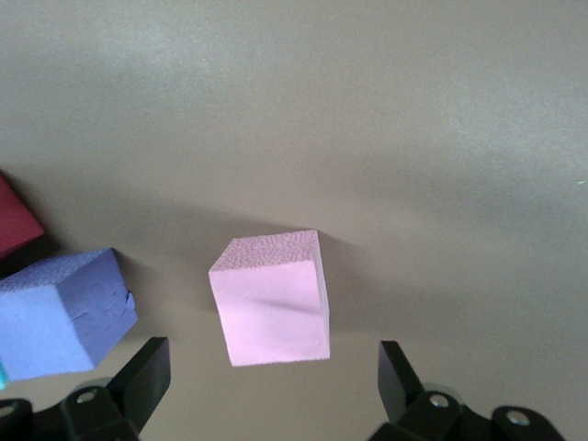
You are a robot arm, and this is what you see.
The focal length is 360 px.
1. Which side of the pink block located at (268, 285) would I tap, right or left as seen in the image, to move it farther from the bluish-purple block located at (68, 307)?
Left
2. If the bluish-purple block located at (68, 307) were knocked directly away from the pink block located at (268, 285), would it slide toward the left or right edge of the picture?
Left
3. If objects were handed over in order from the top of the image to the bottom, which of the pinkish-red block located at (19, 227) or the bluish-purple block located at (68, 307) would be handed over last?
The bluish-purple block
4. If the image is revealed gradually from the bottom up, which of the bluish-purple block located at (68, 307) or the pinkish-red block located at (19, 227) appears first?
The bluish-purple block
